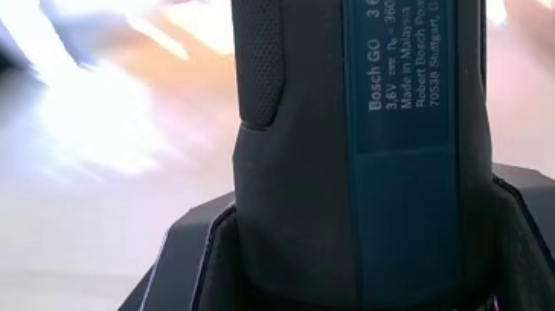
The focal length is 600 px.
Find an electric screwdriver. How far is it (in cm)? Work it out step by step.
Pixel: (362, 160)
Endpoints: (239, 131), (486, 123)
Span in the image = sqrt((486 - 239)**2 + (131 - 123)**2) = 247 px
Physical span ~ 3.1 cm
Distance from the camera = focal length * physical span / span in the image = 600 * 3.1 / 247 = 7.5 cm
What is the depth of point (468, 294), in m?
0.08
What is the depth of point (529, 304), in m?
0.07
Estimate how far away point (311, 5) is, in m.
0.07
